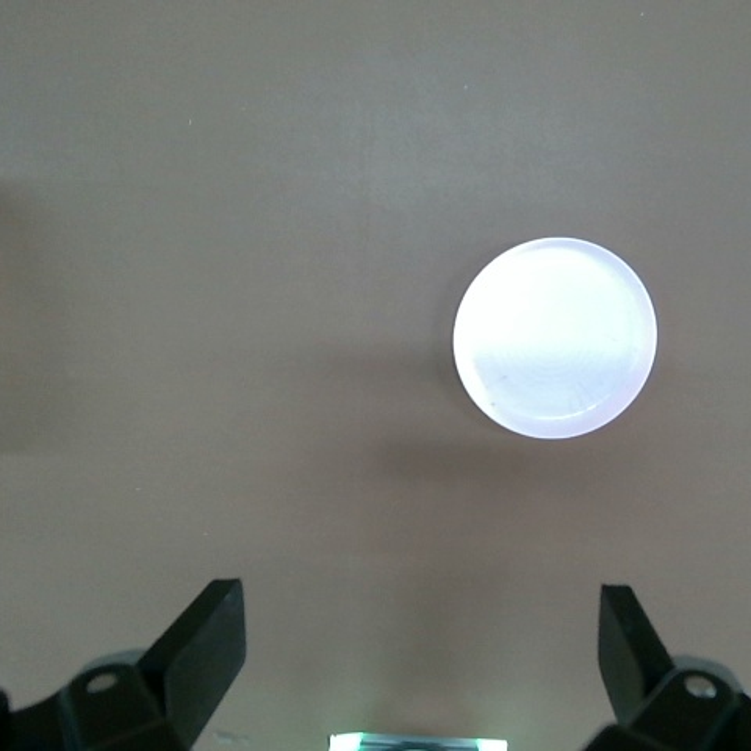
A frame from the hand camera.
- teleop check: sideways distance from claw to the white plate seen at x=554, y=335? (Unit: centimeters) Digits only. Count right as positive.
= 9.6
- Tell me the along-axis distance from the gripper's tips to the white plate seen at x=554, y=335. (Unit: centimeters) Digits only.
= 40.9
